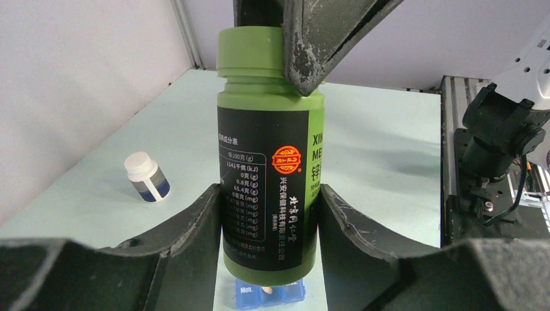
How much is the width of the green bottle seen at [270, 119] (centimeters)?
4.6 cm
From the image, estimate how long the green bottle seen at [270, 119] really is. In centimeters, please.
11.1 cm
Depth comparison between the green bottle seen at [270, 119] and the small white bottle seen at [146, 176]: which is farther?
the small white bottle
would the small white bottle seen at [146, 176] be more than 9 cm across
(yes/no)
no
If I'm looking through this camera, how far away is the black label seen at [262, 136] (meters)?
0.112 m
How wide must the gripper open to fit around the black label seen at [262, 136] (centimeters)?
3.8 cm
